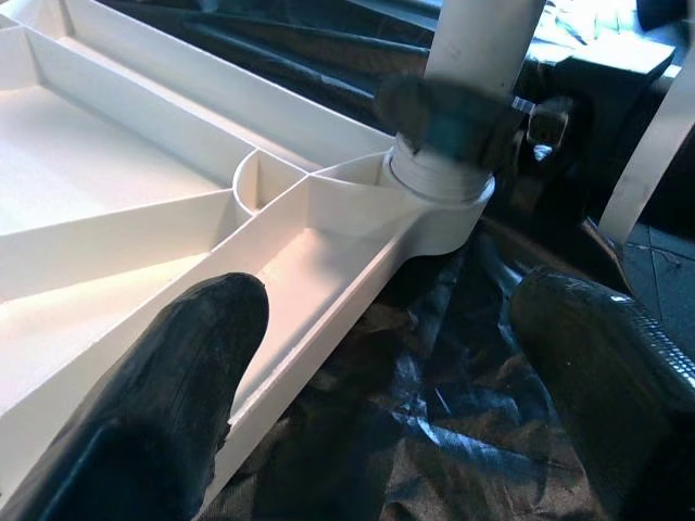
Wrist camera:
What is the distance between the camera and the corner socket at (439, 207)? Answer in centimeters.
19.4 centimeters
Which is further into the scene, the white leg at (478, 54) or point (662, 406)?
the white leg at (478, 54)
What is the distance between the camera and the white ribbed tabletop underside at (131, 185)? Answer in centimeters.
20.8 centimeters
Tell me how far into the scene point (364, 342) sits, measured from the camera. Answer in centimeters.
17.7 centimeters
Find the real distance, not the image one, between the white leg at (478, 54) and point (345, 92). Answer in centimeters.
14.1 centimeters
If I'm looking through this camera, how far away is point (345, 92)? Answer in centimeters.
28.2 centimeters
